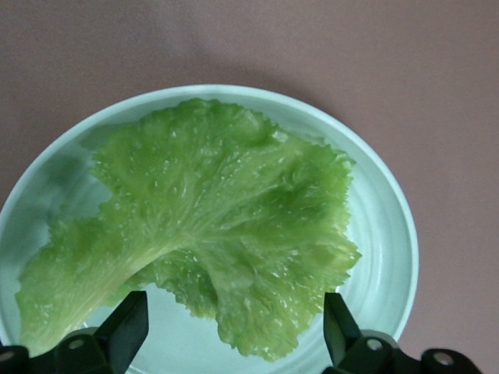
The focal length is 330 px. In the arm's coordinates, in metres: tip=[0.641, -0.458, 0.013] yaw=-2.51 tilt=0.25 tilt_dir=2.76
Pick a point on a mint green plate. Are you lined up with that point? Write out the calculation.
Mint green plate: pixel (183, 353)
Spot straight below the gripper: (235, 312)
Error right in the image ≈ -0.030 m
Error up in the image ≈ -0.035 m
Image right, in the arm's axes = (cos(yaw), sin(yaw)) = (cos(-2.51), sin(-2.51)) = (-0.807, -0.590)
Image up, in the arm's axes = (-sin(yaw), cos(yaw)) = (0.590, -0.807)
Move = error right · image right + error up · image up = -0.030 · (-0.807, -0.590) + (-0.035) · (0.590, -0.807) = (0.004, 0.046) m
Target = tip + move = (0.641, -0.458) + (0.004, 0.046) = (0.645, -0.412) m
Length of the move = √(0.004² + 0.046²) = 0.046 m
Lined up (within 0.02 m)? 0.046 ≥ 0.02, so no
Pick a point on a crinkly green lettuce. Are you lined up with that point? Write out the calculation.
Crinkly green lettuce: pixel (224, 214)
Spot straight below the gripper: (235, 312)
Error right in the image ≈ -0.003 m
Error up in the image ≈ 0.054 m
Image right, in the arm's axes = (cos(yaw), sin(yaw)) = (cos(-2.51), sin(-2.51)) = (-0.807, -0.590)
Image up, in the arm's axes = (-sin(yaw), cos(yaw)) = (0.590, -0.807)
Move = error right · image right + error up · image up = -0.003 · (-0.807, -0.590) + 0.054 · (0.590, -0.807) = (0.034, -0.042) m
Target = tip + move = (0.641, -0.458) + (0.034, -0.042) = (0.675, -0.500) m
Length of the move = √(0.034² + (-0.042)²) = 0.054 m
Lined up (within 0.02 m)? 0.054 ≥ 0.02, so no
